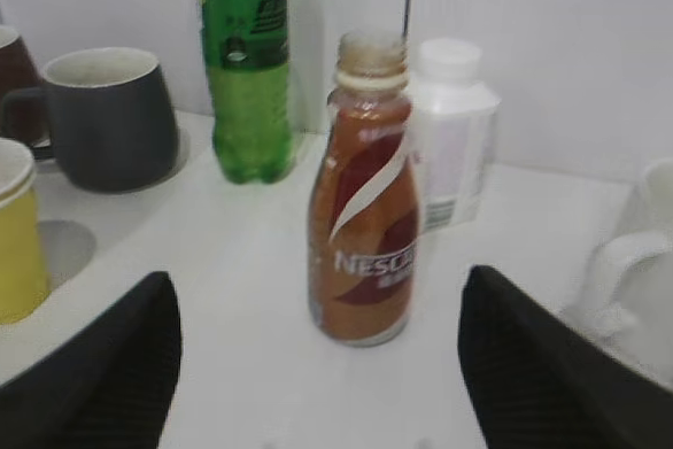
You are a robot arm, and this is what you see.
Robot, how far forward along the gripper's pointing direction is the black cup at pixel (114, 133) from your fingertips? Roughly is fine. 31 centimeters.
From the jaws, how far left or right is the black cup at pixel (114, 133)? Roughly is fine. Left 15 centimeters.
